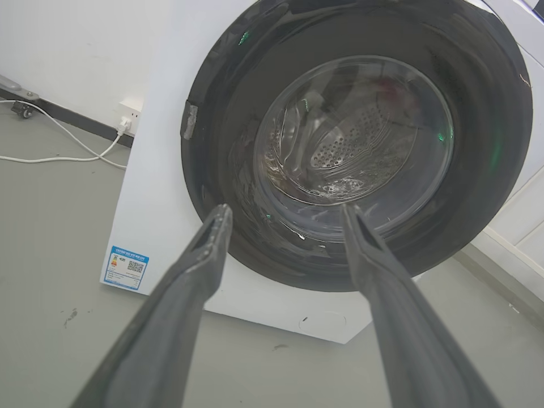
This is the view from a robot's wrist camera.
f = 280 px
[request] I want to know how far the point at (263, 117) is from the camera. Use inches. Digits only.
[reply] 15.9
[request] Please report the distance between the lens and the point at (11, 351). Use inches. Digits only.
[reply] 19.0
[request] What margin of depth does the point at (37, 184) have over the point at (259, 67)? Use inches. Digits only.
[reply] 17.4
